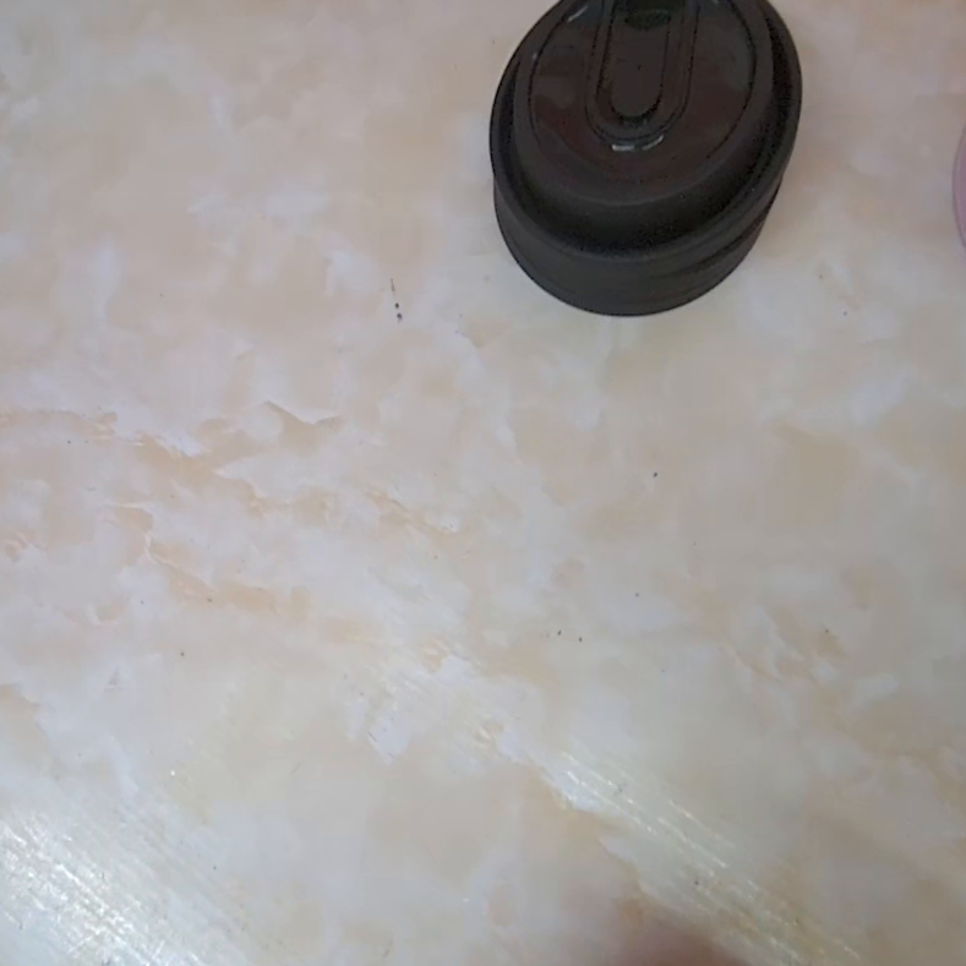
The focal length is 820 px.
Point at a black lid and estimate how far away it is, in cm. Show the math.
Position in the image: (651, 85)
Edges: (514, 54), (767, 210)
Span in pixels = sqrt((767 - 514)^2 + (210 - 54)^2) = 297 px
Real span ≈ 8.6 cm
Distance from the camera = focal length * real span / span in pixels = 820 * 8.6 / 297 = 23.7 cm
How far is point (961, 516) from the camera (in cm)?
24.9
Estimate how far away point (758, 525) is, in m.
0.256
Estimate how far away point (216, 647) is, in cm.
27.0
